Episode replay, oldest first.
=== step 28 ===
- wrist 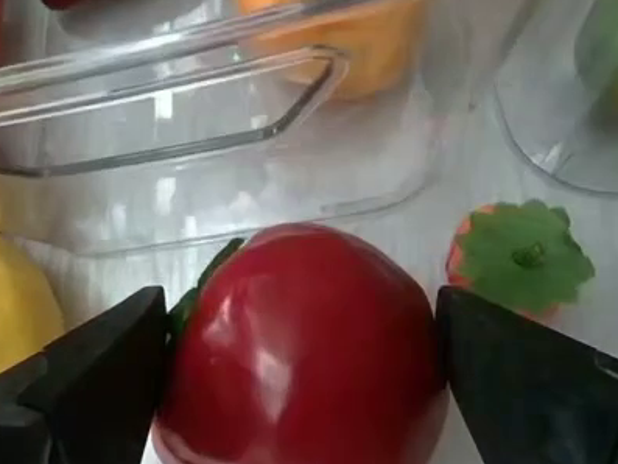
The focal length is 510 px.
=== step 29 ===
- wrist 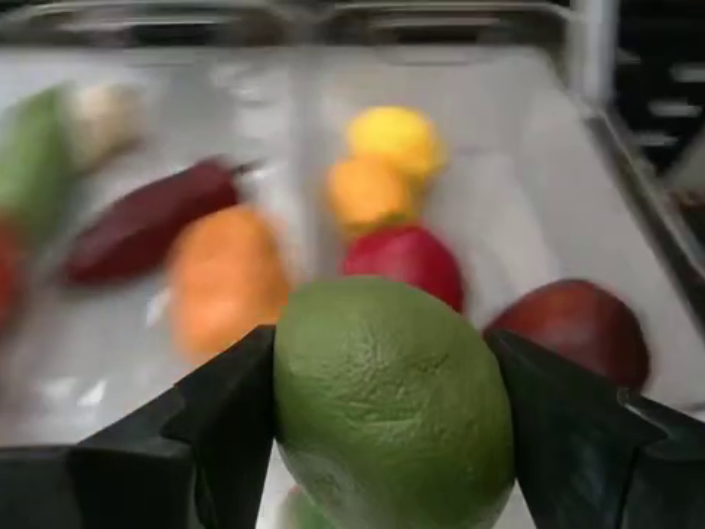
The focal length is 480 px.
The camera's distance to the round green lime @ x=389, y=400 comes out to 0.082 metres.
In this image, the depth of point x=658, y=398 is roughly 0.257 metres.
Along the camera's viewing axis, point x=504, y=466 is 0.085 metres out.
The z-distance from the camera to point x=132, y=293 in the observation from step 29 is 0.284 metres.
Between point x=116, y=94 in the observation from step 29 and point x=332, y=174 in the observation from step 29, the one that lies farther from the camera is point x=116, y=94 in the observation from step 29.
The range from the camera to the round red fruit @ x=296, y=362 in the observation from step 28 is 0.078 metres.
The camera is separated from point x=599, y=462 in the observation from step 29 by 0.066 metres.
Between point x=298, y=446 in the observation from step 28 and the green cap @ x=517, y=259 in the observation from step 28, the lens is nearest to point x=298, y=446 in the observation from step 28.
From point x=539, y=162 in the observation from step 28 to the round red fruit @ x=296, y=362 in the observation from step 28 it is 0.116 metres.
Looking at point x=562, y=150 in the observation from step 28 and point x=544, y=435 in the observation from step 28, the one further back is point x=562, y=150 in the observation from step 28.
